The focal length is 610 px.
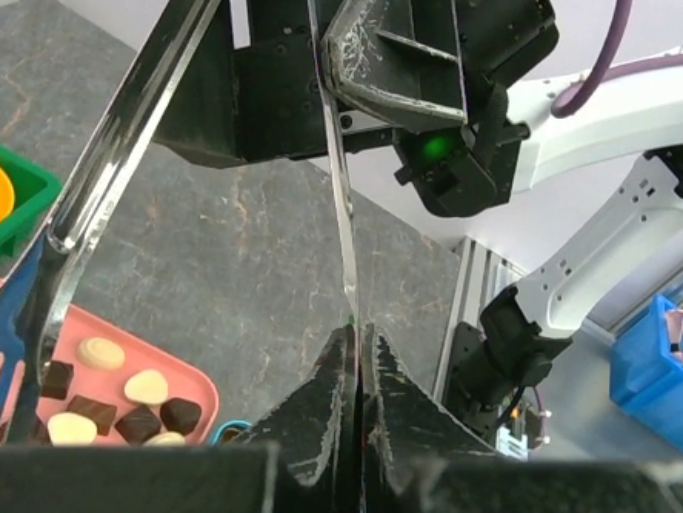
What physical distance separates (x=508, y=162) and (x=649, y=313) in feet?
2.003

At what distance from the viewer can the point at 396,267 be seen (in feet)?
2.644

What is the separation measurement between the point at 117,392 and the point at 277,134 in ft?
1.085

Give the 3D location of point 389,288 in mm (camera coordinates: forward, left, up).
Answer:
(768, -62, -41)

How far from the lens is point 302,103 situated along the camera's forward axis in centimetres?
25.3

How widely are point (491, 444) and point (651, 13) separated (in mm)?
544

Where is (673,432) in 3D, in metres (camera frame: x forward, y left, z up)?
(0.804, -0.457, -0.242)

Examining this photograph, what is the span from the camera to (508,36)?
30.6 cm

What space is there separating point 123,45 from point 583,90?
69.3cm

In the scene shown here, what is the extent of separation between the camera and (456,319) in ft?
2.574

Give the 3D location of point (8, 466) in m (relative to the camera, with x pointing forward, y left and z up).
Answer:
(0.034, 0.018, -0.012)

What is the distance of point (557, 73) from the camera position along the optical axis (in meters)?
0.762

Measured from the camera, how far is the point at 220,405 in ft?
1.768

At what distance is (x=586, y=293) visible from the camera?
1.881ft

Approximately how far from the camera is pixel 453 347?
0.730m

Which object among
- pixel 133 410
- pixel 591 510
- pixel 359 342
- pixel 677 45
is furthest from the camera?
pixel 677 45

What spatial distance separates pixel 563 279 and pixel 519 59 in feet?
1.002

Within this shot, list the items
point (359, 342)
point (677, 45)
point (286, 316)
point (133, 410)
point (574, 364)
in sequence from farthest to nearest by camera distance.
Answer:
point (574, 364)
point (677, 45)
point (286, 316)
point (133, 410)
point (359, 342)

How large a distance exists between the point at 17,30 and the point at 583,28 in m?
0.706

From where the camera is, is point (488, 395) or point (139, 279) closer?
point (139, 279)

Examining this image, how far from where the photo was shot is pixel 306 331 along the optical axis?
65.1 cm

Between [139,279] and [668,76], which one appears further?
[139,279]

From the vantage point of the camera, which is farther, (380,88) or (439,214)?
(439,214)
